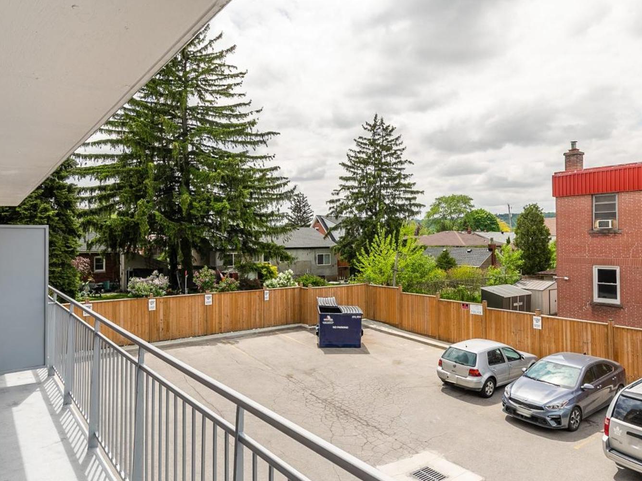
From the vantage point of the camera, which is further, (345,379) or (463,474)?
(345,379)

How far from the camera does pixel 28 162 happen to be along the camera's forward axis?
16.7 feet

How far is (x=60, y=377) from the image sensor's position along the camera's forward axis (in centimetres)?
596

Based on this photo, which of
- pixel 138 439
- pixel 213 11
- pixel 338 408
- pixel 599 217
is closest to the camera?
pixel 213 11

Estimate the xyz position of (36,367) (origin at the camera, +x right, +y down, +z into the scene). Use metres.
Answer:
(-3.91, 1.76, 6.22)

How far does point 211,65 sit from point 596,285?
18.8 m

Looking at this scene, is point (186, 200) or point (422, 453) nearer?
point (422, 453)

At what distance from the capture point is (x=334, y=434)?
736 centimetres

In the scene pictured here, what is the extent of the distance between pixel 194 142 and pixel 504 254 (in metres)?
25.6

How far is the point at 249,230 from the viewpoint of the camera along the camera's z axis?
71.1ft

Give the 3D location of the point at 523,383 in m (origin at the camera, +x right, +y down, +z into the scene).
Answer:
(3.74, 2.66, 8.35)

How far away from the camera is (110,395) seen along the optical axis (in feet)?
12.2

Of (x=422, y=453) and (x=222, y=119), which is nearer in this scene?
(x=422, y=453)

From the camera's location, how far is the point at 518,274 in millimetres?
29893

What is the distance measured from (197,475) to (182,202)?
606 inches

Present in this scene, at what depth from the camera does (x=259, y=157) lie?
22.6 m

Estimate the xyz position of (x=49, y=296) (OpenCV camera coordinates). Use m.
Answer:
(-4.00, 0.83, 6.72)

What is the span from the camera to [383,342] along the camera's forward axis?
46.9 feet

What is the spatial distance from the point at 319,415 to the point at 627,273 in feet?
40.2

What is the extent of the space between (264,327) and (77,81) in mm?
13972

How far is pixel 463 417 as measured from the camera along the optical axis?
8187 millimetres

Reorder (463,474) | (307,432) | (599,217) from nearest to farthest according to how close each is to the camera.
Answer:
(307,432) < (463,474) < (599,217)

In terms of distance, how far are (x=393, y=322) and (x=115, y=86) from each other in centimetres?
1504
